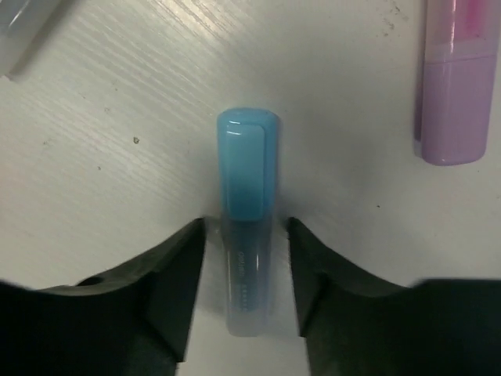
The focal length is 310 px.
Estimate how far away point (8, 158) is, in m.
0.135
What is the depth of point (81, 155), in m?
0.135
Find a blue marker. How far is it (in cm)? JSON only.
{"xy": [247, 131], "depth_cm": 11.9}
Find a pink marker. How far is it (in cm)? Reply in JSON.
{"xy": [463, 27], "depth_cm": 10.3}
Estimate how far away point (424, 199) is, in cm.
14.3
